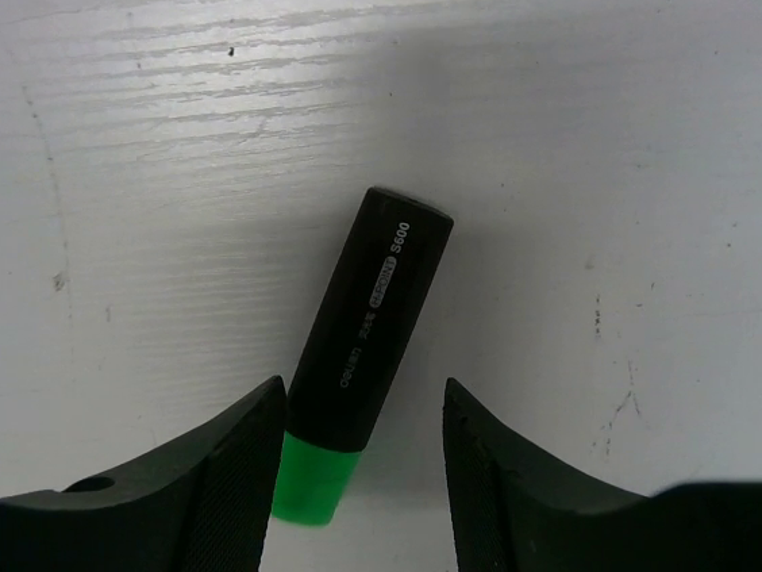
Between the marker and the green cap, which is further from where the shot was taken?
green cap
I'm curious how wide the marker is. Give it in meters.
0.025
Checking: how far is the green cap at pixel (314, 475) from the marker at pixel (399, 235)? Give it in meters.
0.074
